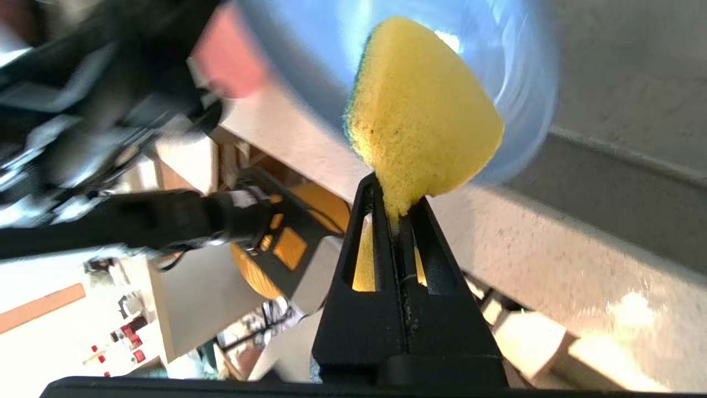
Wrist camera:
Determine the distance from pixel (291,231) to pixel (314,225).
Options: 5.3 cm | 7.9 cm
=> 5.3 cm
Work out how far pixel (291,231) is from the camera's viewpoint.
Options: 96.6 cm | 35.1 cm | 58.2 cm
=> 58.2 cm
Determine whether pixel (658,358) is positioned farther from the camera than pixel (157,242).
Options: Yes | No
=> No
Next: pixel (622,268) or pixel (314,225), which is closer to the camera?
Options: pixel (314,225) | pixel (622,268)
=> pixel (622,268)
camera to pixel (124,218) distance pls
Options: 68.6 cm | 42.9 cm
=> 42.9 cm
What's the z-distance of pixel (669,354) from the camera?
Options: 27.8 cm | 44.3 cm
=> 27.8 cm
